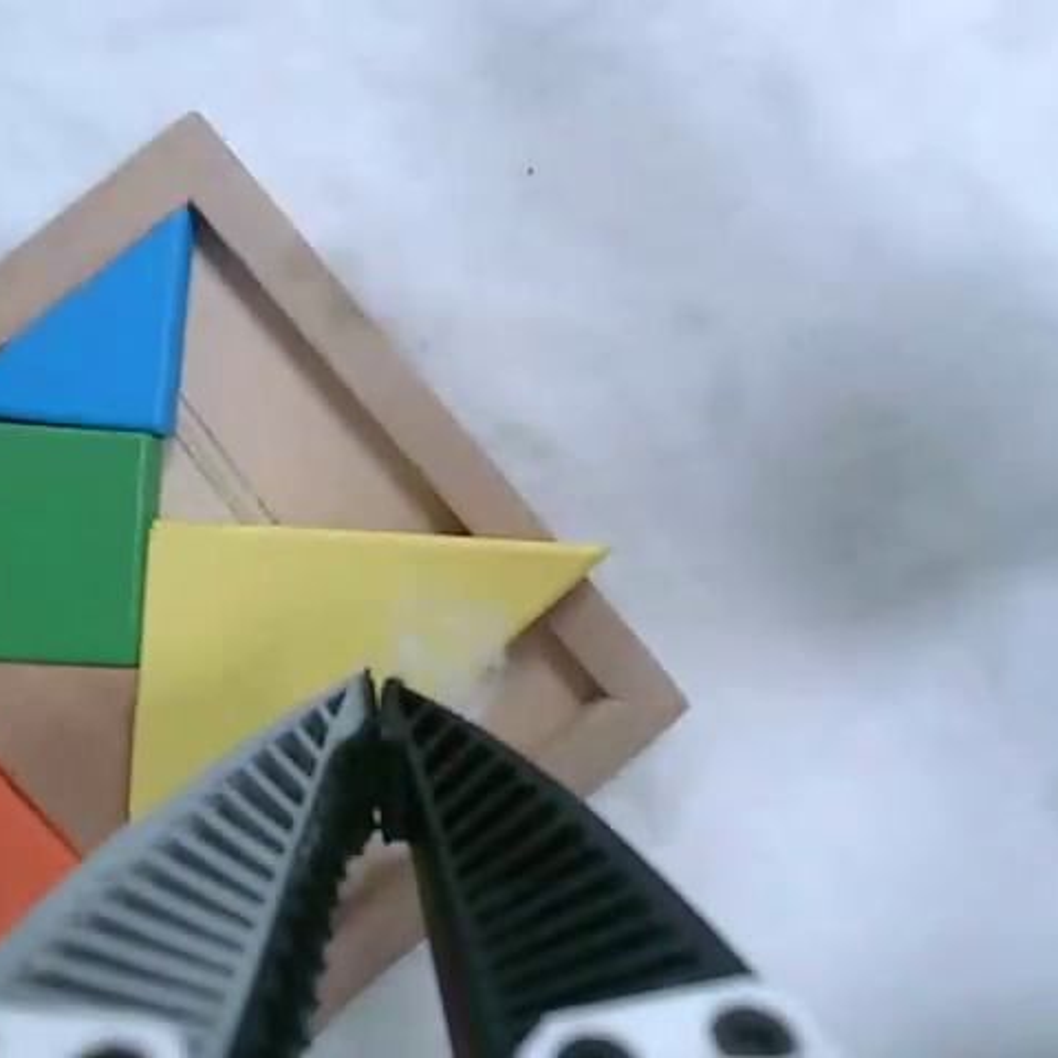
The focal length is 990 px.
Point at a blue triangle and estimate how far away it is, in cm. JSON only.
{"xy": [98, 362], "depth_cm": 15.0}
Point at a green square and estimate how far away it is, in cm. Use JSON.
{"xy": [29, 519], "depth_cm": 14.8}
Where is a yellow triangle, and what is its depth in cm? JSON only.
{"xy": [265, 616], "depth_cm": 15.0}
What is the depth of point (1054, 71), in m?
0.165
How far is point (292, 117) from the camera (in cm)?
15.9
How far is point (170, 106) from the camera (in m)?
0.158
